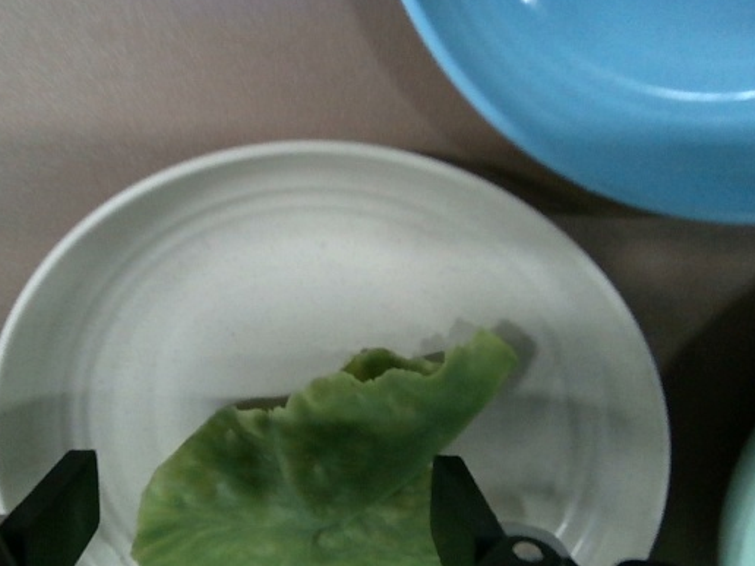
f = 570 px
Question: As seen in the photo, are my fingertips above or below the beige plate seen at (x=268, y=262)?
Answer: Below

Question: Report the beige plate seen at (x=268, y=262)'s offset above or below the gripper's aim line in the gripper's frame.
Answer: Up 0.063 m

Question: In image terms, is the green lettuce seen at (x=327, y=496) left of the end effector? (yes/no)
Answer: No

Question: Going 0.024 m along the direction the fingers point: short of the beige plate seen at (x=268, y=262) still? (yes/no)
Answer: No

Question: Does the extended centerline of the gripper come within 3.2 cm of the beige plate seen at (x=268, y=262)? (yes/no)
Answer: No

